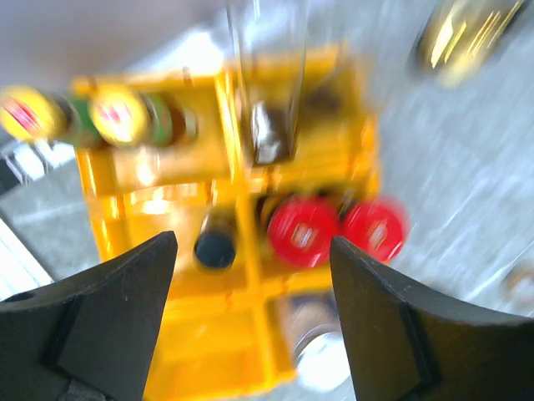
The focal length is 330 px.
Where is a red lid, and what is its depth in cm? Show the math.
Position in the image: (303, 225)
Edges: (288, 261), (317, 198)
Size in the image = √((317 - 288)² + (261 - 198)²) = 69 px
Real size ≈ 6.3 cm
Depth = focal length × real size / size in the image = 330 × 6.3 / 69 = 30.1 cm
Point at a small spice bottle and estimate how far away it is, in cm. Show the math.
Position in the image: (214, 250)
Edges: (197, 239), (236, 240)
Size in the image = √((236 - 197)² + (240 - 239)²) = 39 px
Real size ≈ 3.7 cm
Depth = focal length × real size / size in the image = 330 × 3.7 / 39 = 31.3 cm
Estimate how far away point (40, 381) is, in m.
0.065
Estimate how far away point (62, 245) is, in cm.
40.2
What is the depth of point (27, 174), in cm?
38.9
